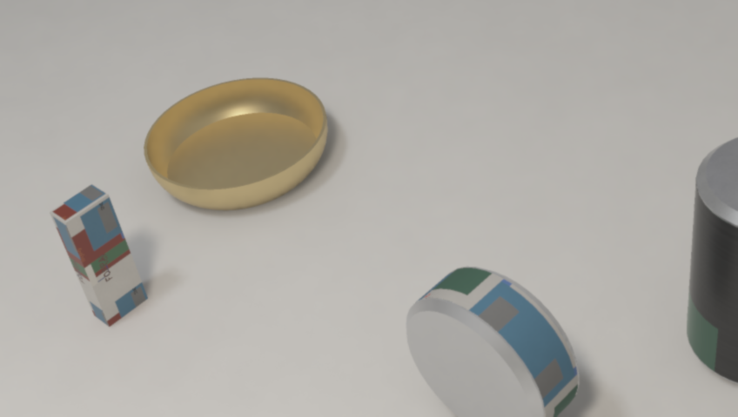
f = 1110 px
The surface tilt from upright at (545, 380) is 23°.
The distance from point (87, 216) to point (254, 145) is 0.178m.
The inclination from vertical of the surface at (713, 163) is 89°.
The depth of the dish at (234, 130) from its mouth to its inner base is 0.023m.
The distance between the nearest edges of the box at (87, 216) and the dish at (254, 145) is 0.066m.
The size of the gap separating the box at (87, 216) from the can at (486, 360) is 0.181m.
